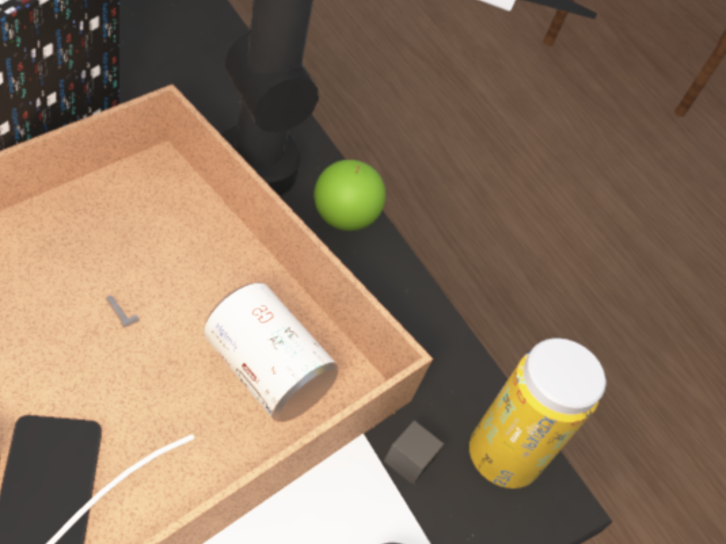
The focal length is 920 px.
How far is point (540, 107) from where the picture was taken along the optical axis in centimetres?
228.3

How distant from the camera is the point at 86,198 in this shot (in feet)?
3.04

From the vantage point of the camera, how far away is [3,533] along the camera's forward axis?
27.44 inches

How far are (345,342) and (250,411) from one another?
0.12 metres

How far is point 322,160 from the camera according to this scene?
1.03m

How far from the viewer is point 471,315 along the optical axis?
6.041 ft

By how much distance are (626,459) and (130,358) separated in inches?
45.63

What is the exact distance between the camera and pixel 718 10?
2.72 metres

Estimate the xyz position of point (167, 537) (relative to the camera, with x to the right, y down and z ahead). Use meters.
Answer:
(-0.144, 0.195, 0.663)

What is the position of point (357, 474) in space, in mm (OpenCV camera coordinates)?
(-5, 179, 807)

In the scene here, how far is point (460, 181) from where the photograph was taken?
6.786ft

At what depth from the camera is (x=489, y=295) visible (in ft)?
6.18

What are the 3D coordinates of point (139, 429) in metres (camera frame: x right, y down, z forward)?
(-0.194, 0.137, 0.785)

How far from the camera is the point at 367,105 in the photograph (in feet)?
7.08
